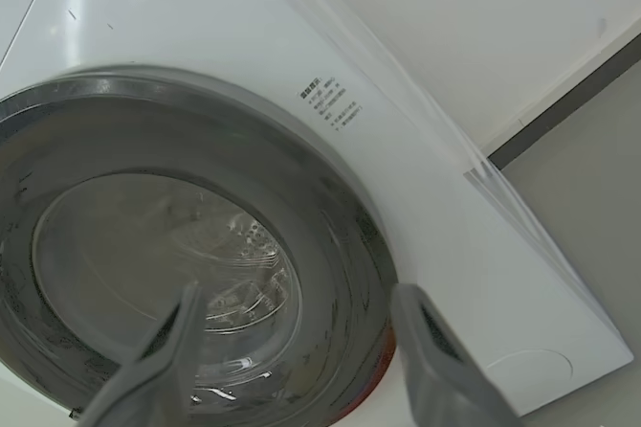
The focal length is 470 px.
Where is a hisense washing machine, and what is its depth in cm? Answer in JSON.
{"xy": [109, 138], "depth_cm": 38.1}
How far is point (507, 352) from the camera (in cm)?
54.3
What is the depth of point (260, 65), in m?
0.38
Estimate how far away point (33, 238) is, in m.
0.49
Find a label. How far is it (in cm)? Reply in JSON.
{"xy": [326, 95], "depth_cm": 38.6}
